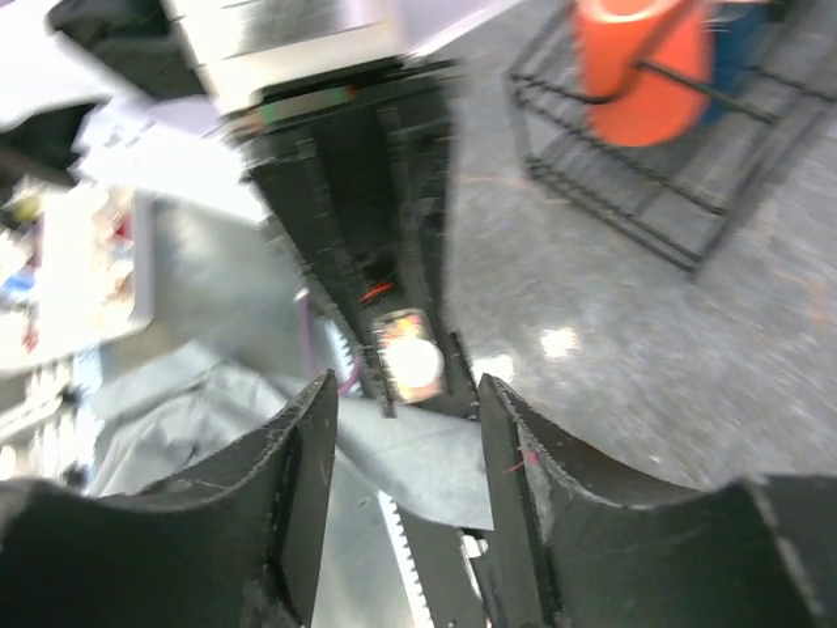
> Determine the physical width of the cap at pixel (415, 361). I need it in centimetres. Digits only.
2.2
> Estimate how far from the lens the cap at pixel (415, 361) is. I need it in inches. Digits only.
7.6
